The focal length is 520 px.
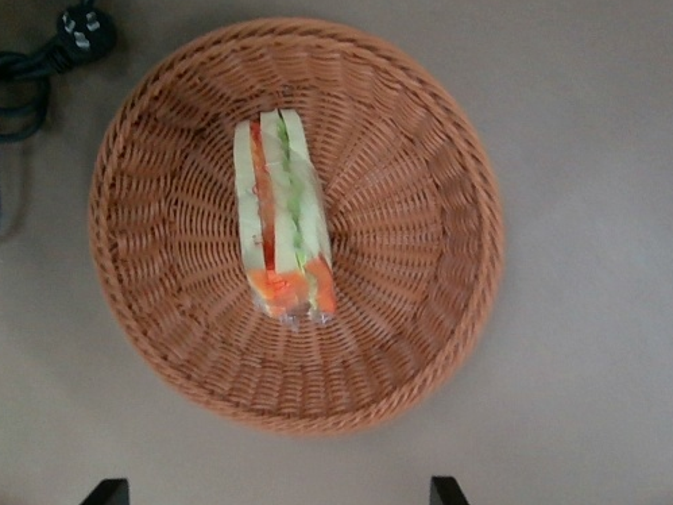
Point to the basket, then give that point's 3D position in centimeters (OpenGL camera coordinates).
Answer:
(422, 215), at (6.4, 2.7, -38.8)

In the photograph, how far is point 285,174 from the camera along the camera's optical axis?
0.327 meters

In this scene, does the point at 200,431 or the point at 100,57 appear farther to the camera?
the point at 200,431

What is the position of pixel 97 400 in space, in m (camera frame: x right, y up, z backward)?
(-0.216, -0.134, -0.472)

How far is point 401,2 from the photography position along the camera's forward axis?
37.1 cm

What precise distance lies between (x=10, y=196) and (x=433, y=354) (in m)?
0.369

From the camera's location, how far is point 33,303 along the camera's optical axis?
0.461m

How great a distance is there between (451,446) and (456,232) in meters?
0.188

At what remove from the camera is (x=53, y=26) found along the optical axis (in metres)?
0.410

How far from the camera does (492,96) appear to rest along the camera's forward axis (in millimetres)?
374

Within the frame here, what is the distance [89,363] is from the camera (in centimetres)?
46.6

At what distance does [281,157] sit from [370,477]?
287mm

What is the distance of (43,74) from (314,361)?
0.976 feet

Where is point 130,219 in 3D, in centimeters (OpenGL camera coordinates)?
(-15.1, 2.4, -38.8)

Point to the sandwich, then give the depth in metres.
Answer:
(282, 222), 0.299 metres

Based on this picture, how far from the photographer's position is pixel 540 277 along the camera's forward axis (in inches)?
15.54

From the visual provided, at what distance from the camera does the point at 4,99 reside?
421 mm

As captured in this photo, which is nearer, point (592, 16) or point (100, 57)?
point (592, 16)

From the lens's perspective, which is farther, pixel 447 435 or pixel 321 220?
pixel 447 435
